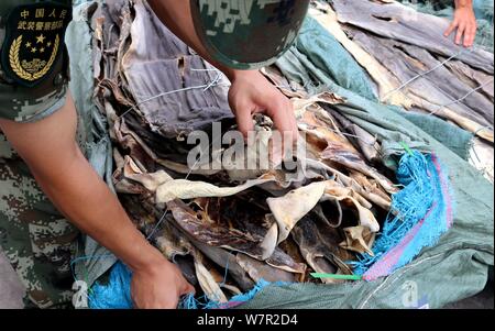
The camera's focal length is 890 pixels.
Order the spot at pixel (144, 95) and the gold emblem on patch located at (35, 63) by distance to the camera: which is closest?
gold emblem on patch located at (35, 63)
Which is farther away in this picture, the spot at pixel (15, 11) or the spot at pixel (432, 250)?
spot at pixel (432, 250)
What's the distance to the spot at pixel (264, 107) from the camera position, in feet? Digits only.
4.4
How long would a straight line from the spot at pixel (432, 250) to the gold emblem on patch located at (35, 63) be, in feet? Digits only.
2.3
